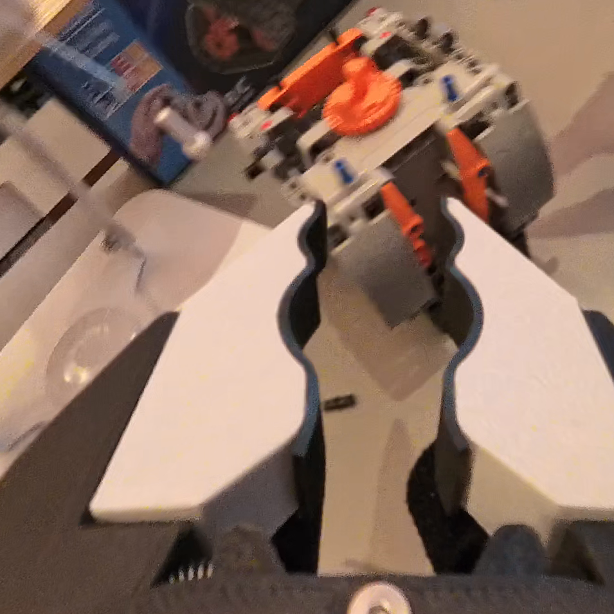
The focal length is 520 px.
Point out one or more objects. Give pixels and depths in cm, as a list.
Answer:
- grey brick-built model (388, 123): 18.1 cm

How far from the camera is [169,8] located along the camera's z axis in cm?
32.4

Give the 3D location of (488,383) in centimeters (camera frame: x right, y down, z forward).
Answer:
(2.9, 1.1, 7.7)

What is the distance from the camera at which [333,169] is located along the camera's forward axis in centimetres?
17.9

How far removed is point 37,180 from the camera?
0.48 m

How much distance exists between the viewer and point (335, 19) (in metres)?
0.40

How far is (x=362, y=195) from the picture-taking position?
17.1cm

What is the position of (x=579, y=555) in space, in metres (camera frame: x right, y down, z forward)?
(0.032, 0.028, 0.058)

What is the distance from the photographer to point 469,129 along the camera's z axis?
0.17 metres

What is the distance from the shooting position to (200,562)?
0.07 m

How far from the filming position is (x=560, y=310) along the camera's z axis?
0.09 m
